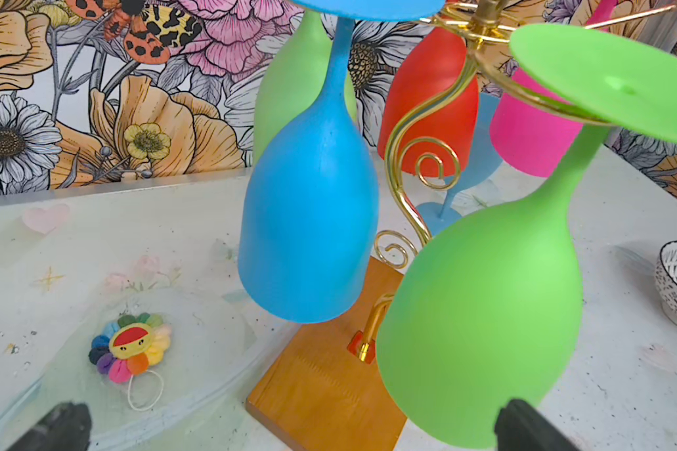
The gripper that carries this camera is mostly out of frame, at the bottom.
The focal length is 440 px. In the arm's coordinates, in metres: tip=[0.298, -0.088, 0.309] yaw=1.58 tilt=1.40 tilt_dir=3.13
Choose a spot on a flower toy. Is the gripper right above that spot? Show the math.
Flower toy: at (131, 346)
Going straight down, the gripper lands: below the picture
Gap right in the picture ≈ -0.118 m
Gap up in the picture ≈ 0.197 m
Picture right, in the arm's axes = (cos(yaw), sin(yaw)) = (cos(1.58), sin(1.58)) = (-0.009, 1.000)
Picture up, in the arm's axes = (-sin(yaw), cos(yaw)) = (-1.000, -0.009)
Move = gap right × picture right + gap up × picture up = -0.118 × (-0.009, 1.000) + 0.197 × (-1.000, -0.009) = (-0.196, -0.120) m
Goal = tip + move = (0.298, -0.088) + (-0.196, -0.120) = (0.102, -0.208) m
Distance to move = √((-0.196)² + (-0.120)²) = 0.230 m
Lined up (within 0.02 m)? 0.230 ≥ 0.02, so no
